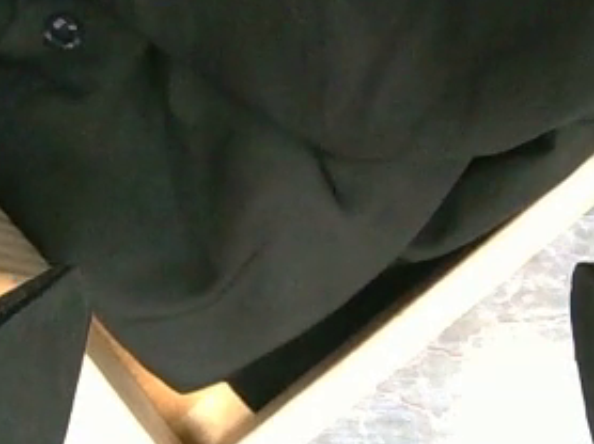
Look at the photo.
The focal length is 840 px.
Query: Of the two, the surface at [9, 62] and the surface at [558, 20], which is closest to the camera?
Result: The surface at [558, 20].
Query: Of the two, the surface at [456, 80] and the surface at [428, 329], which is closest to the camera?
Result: The surface at [456, 80].
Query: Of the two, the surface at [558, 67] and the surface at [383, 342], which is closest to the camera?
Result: The surface at [558, 67].
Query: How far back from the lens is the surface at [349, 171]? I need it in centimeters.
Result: Approximately 29.3 cm.
